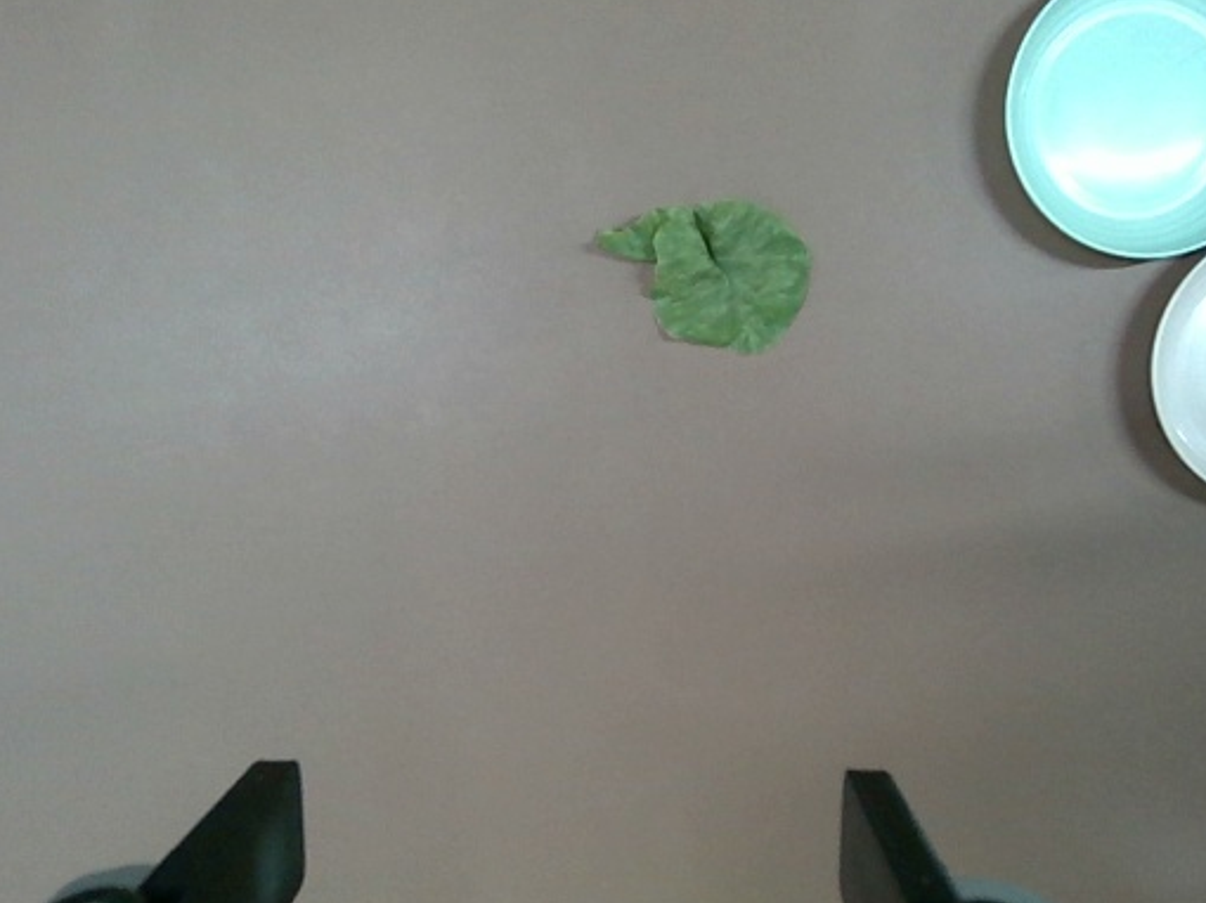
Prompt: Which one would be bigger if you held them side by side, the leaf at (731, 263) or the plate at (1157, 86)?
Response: the plate

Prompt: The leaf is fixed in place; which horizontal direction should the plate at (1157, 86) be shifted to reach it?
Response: left

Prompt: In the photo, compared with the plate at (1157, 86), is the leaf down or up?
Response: down

